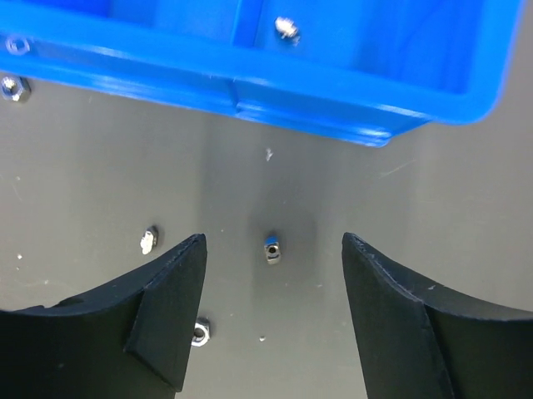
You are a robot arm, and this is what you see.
Q: Robot, is the nut @ <15, 87> under 3 inches from your finger tips? Write 1 for yes and 0 for no.
A: 0
